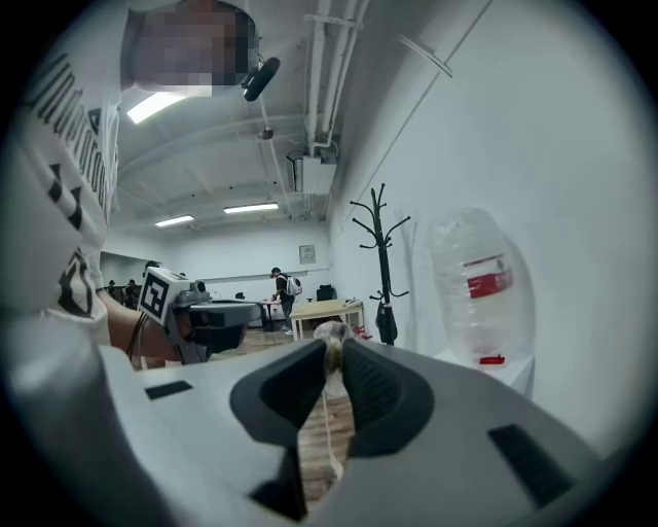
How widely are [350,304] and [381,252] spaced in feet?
4.697

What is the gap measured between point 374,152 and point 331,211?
255.7cm

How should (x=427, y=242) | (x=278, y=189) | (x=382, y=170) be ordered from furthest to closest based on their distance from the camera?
(x=278, y=189) → (x=382, y=170) → (x=427, y=242)

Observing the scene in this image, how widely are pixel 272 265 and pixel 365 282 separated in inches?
128.85

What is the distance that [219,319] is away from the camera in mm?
177

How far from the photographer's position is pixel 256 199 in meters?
3.333

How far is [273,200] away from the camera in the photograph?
140.04 inches

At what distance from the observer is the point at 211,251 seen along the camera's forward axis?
3992 millimetres

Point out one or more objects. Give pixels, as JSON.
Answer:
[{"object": "clear bottle", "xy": [479, 284]}]

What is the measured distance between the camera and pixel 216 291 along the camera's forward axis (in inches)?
153.50

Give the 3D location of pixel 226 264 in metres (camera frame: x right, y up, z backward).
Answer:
(-3.214, -0.133, -4.089)

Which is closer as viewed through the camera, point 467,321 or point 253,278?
point 467,321

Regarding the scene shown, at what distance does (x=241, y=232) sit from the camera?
4.231m

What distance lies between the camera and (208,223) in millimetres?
3889

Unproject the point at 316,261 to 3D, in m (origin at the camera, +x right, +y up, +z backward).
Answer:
(-0.544, -0.072, -4.680)

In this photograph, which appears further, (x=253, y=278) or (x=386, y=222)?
(x=253, y=278)

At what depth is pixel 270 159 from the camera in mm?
2484

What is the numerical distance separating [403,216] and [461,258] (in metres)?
0.751
